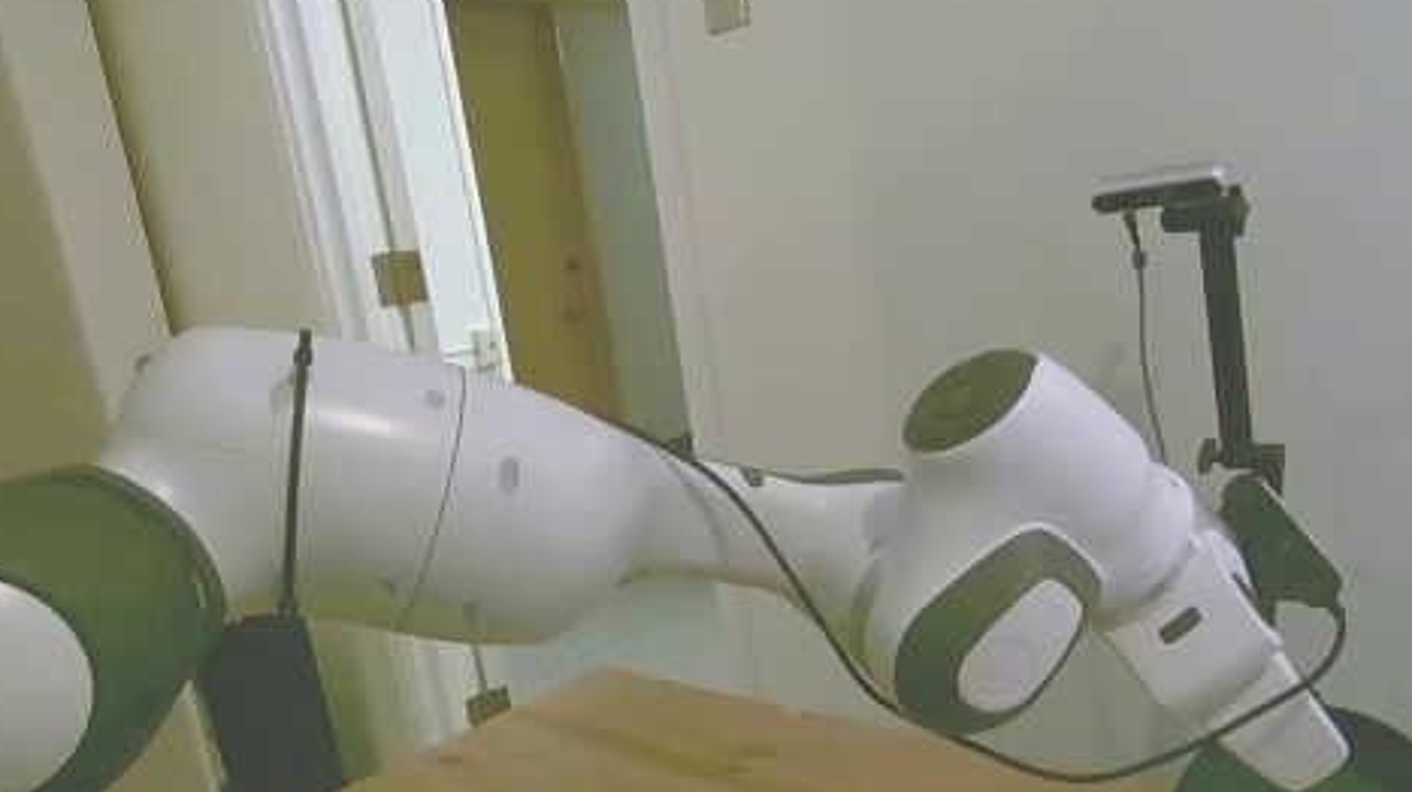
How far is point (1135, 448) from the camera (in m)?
0.555
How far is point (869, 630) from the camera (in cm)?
56.0
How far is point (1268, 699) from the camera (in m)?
0.557
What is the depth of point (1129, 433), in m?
0.556
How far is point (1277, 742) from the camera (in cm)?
56.4
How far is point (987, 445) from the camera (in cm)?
52.0
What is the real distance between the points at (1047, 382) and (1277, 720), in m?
0.195
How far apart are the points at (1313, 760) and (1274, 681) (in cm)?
4.9
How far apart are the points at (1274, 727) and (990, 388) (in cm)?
21.2
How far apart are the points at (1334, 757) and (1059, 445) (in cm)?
20.9
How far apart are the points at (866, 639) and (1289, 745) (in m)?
0.208
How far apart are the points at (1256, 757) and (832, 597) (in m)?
0.217
